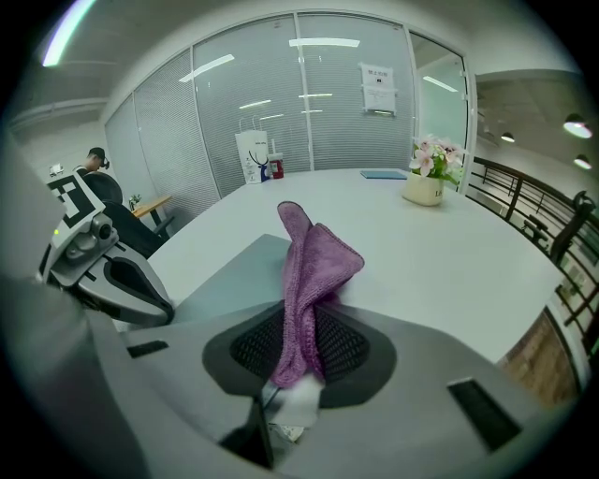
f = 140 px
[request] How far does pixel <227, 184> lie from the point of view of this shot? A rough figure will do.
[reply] Somewhere near 1500 millimetres.
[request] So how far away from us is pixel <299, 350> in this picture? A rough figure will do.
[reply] The camera is 91 millimetres from pixel <299, 350>.
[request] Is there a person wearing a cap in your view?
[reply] Yes, a person in a dark cap is at the left side of the view.
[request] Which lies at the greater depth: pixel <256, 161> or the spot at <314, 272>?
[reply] Pixel <256, 161> is the more distant one.
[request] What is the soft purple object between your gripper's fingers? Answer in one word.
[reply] Cloth
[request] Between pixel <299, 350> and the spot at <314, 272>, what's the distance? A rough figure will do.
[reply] Best guess: 63 millimetres.
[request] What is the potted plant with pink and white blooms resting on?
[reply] It is resting on the white table.
